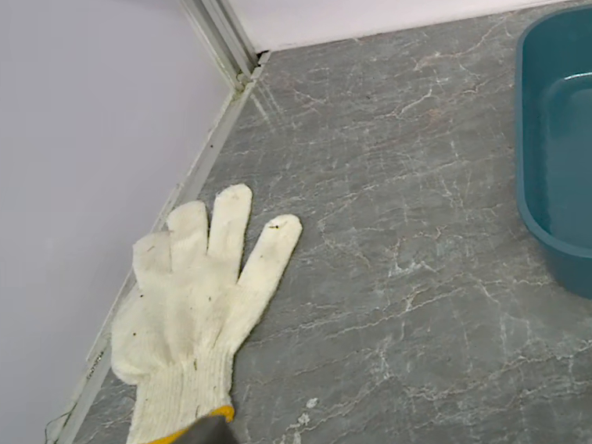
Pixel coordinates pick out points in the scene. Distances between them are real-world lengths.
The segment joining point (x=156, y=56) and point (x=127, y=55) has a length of 4.0 cm.
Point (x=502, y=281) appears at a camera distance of 34.2 cm.
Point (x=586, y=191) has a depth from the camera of 34.2 cm.
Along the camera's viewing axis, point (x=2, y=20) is 48.6 cm out.
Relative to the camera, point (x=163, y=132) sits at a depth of 61.3 cm.
